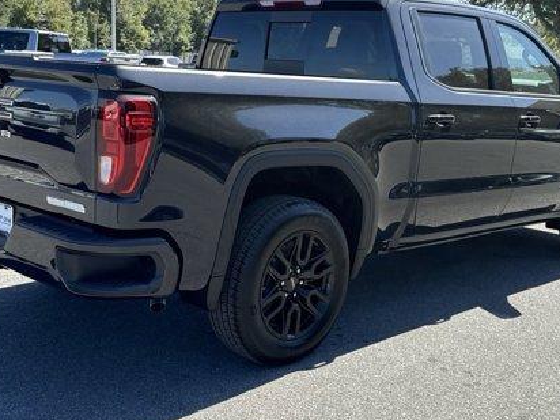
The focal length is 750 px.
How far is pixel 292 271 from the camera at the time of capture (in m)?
3.84

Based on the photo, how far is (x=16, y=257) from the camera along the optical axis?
3.40 metres

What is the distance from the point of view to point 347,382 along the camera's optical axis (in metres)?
3.77

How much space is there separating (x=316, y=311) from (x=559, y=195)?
255cm

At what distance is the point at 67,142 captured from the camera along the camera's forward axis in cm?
318

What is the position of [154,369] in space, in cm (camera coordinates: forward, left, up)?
(382, 63, -80)

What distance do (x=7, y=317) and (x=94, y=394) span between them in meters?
1.18

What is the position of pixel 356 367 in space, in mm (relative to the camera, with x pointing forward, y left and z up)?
(3949, -397, -815)

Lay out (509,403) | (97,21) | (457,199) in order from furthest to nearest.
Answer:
(97,21) → (457,199) → (509,403)

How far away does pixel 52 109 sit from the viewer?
10.6 ft

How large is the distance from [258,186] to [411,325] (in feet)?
4.77

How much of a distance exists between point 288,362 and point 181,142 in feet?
4.57

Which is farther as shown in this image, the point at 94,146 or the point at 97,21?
the point at 97,21

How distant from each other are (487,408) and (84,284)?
6.33ft

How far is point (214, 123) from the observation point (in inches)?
129

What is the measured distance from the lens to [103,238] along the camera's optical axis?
311 centimetres

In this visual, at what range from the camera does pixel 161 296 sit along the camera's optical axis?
10.7 ft

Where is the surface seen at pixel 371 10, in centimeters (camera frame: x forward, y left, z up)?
(438, -54, 118)

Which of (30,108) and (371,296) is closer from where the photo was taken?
(30,108)

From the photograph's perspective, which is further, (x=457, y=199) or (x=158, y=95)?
(x=457, y=199)

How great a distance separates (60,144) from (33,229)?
389 millimetres

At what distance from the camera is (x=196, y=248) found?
131 inches

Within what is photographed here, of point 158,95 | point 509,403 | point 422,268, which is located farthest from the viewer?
point 422,268
